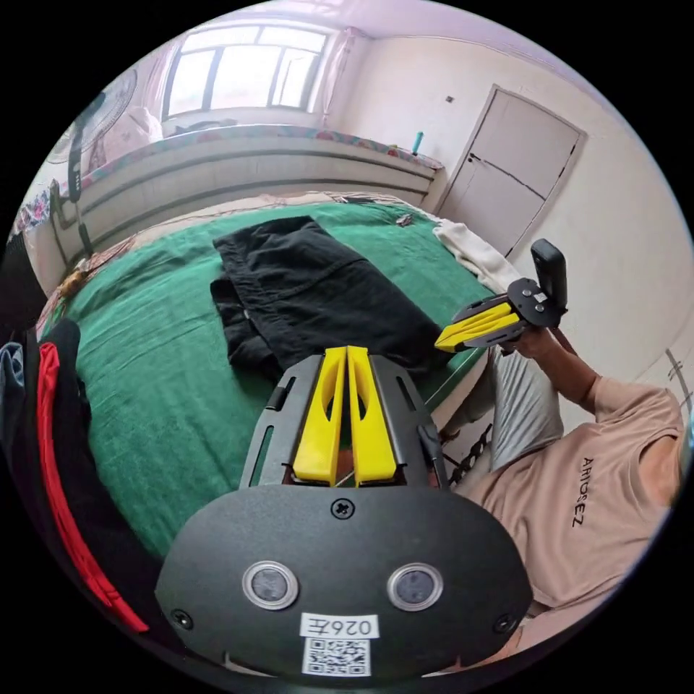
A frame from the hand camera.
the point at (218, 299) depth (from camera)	32.3 cm.
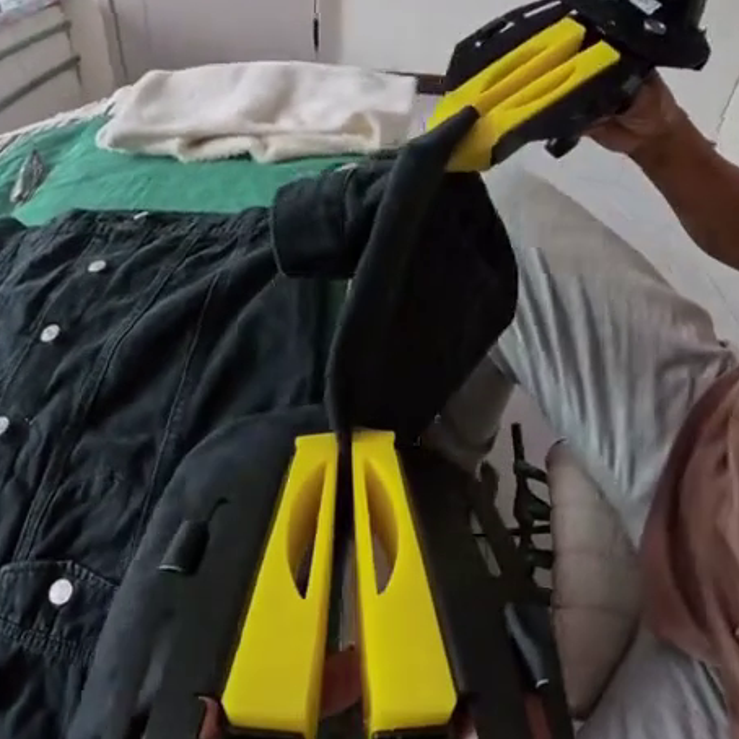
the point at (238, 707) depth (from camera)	5.3 cm.
